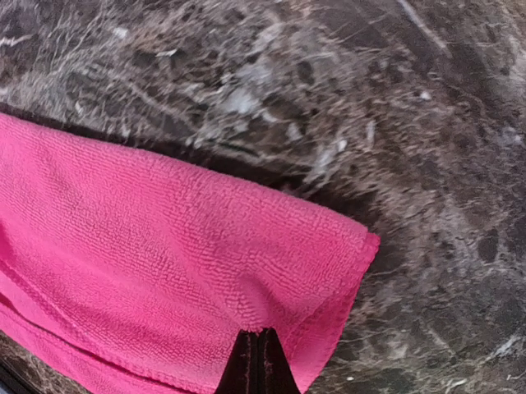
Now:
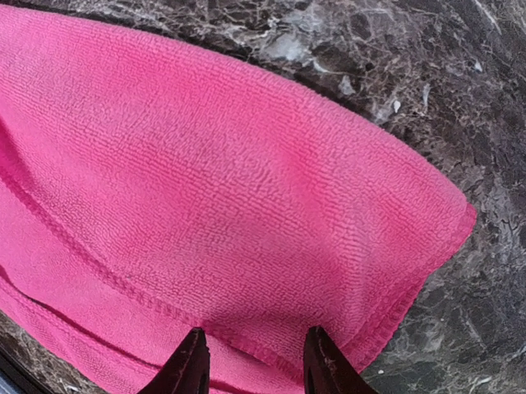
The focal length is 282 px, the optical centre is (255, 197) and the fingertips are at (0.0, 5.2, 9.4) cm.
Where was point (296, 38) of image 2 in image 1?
[247, 91]
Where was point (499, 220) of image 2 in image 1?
[453, 237]
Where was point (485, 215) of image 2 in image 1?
[437, 235]
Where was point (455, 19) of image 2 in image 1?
[401, 51]
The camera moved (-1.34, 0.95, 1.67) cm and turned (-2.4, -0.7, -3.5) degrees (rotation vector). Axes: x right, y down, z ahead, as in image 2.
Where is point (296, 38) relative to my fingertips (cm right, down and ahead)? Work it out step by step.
In image 1: (247, 91)
Lens distortion: too large to triangulate
Estimated depth ~ 8.6 cm
Right of the camera ~ 1.4 cm
Down from the camera ~ -5.5 cm
Offset = (right, down, depth) - fingertips = (1.4, -5.5, 8.6) - (0.0, 5.2, 9.4) = (1.4, -10.7, -0.8) cm
Would the fingertips close on that exact spot? no
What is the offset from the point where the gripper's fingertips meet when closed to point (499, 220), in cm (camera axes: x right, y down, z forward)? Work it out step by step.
In image 1: (453, 237)
Lens distortion: too large to triangulate
Estimated depth ~ 8.7 cm
Right of the camera ~ 10.2 cm
Down from the camera ~ 1.0 cm
Offset = (right, down, depth) - fingertips = (10.2, 1.0, 8.7) - (0.0, 5.2, 9.4) = (10.2, -4.2, -0.7) cm
Would the fingertips close on that exact spot? no
